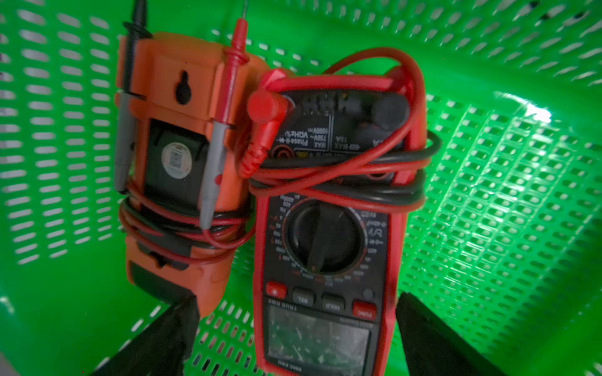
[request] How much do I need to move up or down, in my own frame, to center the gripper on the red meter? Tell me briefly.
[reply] Target offset 5.9 centimetres up.
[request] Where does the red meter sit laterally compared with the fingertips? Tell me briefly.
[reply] From here, 1.4 centimetres to the right.
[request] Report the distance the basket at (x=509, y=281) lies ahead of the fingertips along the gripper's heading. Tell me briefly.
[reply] Roughly 3.3 centimetres ahead of the tips.
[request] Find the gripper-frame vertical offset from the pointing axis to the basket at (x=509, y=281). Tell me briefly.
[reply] Move the gripper 2.6 centimetres down.
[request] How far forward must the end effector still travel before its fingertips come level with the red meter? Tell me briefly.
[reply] About 1.5 centimetres along the axis.
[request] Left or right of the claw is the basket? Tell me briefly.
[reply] Right for the basket.
